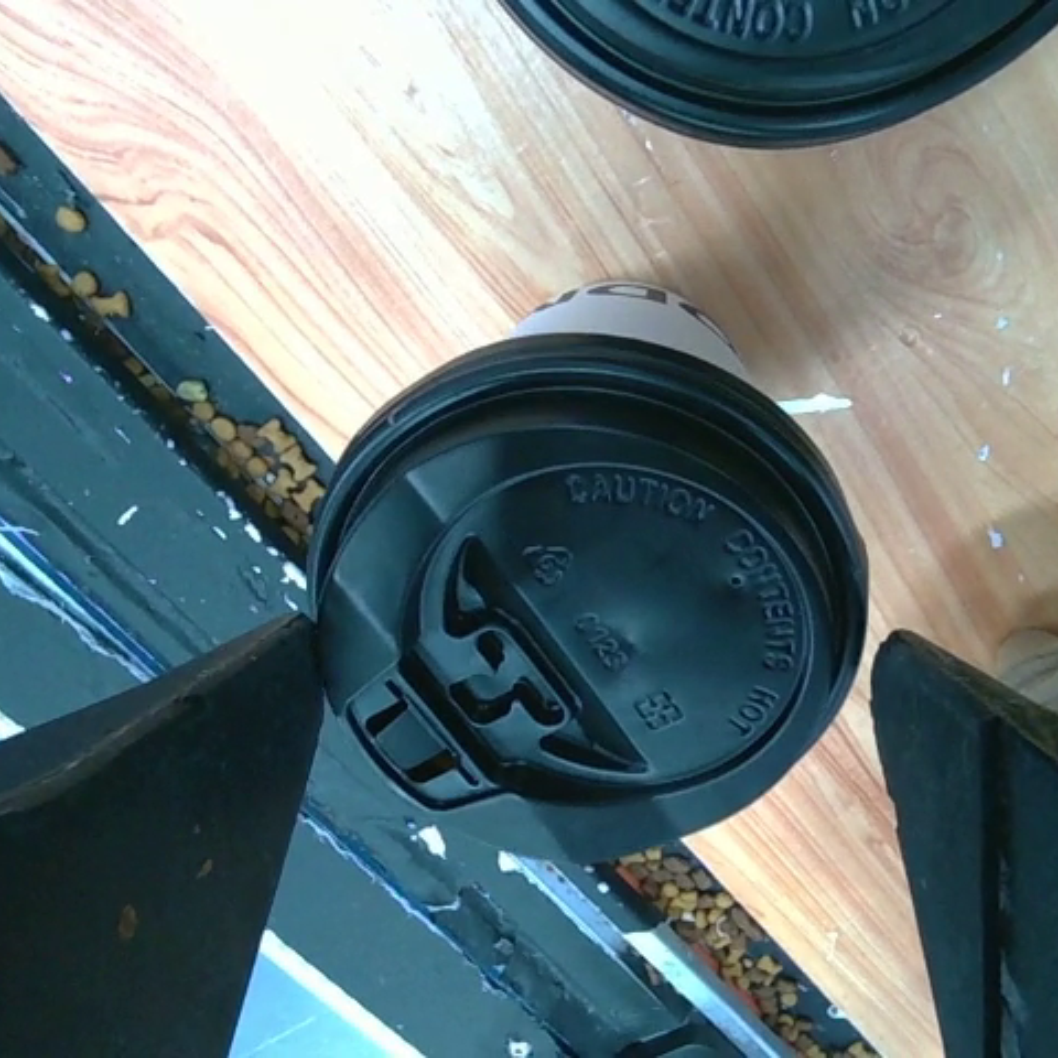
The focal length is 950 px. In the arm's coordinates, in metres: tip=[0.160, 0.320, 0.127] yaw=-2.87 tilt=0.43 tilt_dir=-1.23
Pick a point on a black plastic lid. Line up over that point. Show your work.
Black plastic lid: at (591, 567)
Where the gripper would land: (594, 637)
Error right in the picture ≈ 0.000 m
Error up in the picture ≈ 0.016 m
Picture right, in the arm's axes = (cos(yaw), sin(yaw)) = (cos(-2.87), sin(-2.87)) = (-0.963, -0.268)
Picture up, in the arm's axes = (-sin(yaw), cos(yaw)) = (0.268, -0.963)
Move = error right × picture right + error up × picture up = 0.000 × (-0.963, -0.268) + 0.016 × (0.268, -0.963) = (0.004, -0.015) m
New position = tip + move = (0.160, 0.320) + (0.004, -0.015) = (0.164, 0.305) m
Length of the move = √(0.004² + (-0.015)²) = 0.016 m
Already lined up (within 0.02 m)? 0.016 < 0.02, so yes
